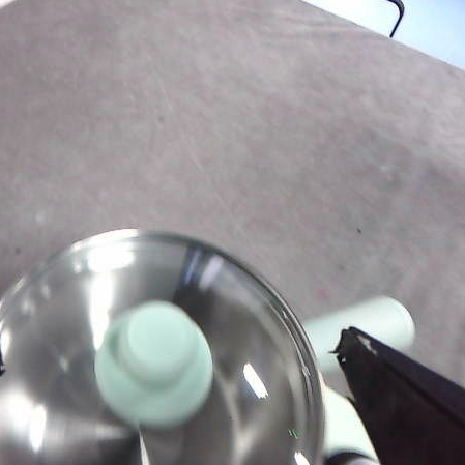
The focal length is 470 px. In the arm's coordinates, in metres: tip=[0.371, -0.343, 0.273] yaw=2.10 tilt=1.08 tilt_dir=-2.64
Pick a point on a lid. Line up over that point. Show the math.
Lid: at (144, 367)
Going straight down, the gripper lands at: (163, 459)
Offset right in the image ≈ -0.008 m
Offset up in the image ≈ 0.021 m
Image right, in the arm's axes = (cos(yaw), sin(yaw)) = (cos(2.10), sin(2.10)) = (-0.505, 0.863)
Image up, in the arm's axes = (-sin(yaw), cos(yaw)) = (-0.863, -0.505)
Move = offset right × image right + offset up × image up = -0.008 × (-0.505, 0.863) + 0.021 × (-0.863, -0.505) = (-0.014, -0.018) m
Target = tip + move = (0.371, -0.343) + (-0.014, -0.018) = (0.357, -0.361) m
Distance to move = √((-0.014)² + (-0.018)²) = 0.023 m
Lined up already (within 0.02 m)? 0.023 ≥ 0.02, so no
